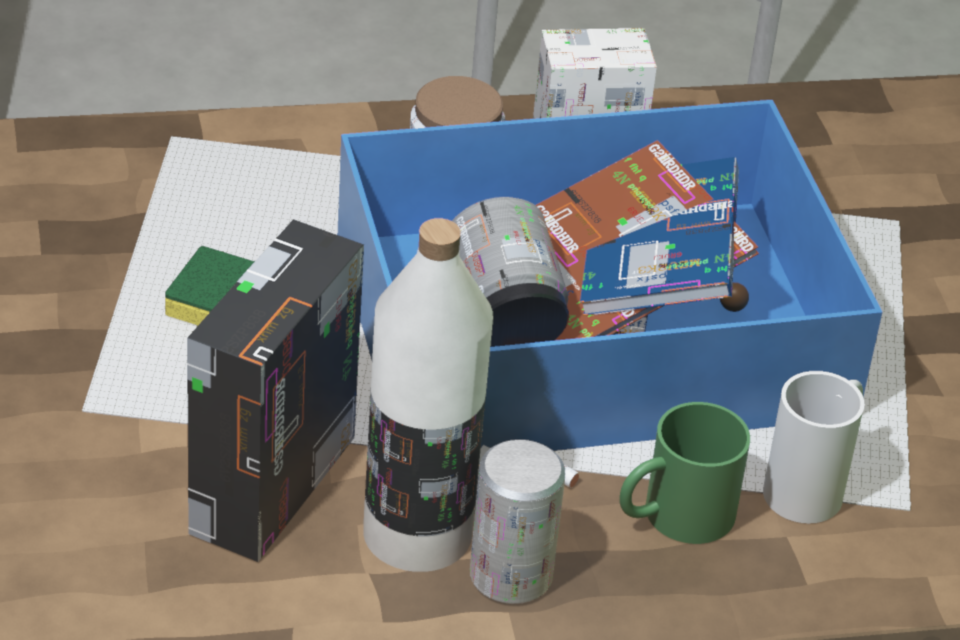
I'd like the distance from the camera to the can seen at (516, 521).
A. 6.4ft
B. 3.0ft
Answer:
A.
I'd like the distance from the camera to the ball seen at (737, 298).
A. 13.7ft
B. 4.0ft
C. 7.4ft
D. 25.4ft
Answer:
C.
I'd like the distance from the camera to the box seen at (273, 388).
A. 12.2ft
B. 23.7ft
C. 6.3ft
D. 46.0ft
Answer:
C.
I'd like the distance from the camera to the point at (951, 105).
A. 5.6ft
B. 8.4ft
Answer:
B.
